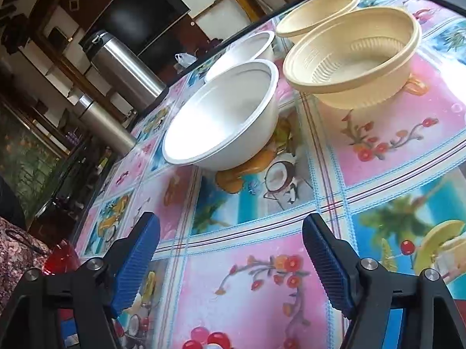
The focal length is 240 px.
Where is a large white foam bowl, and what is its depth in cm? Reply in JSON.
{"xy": [227, 121], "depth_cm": 30.0}
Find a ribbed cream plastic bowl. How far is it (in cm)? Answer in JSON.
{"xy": [336, 3], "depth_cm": 29.9}
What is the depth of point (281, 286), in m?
0.134
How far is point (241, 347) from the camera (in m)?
0.116
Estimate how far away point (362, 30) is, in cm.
21.0
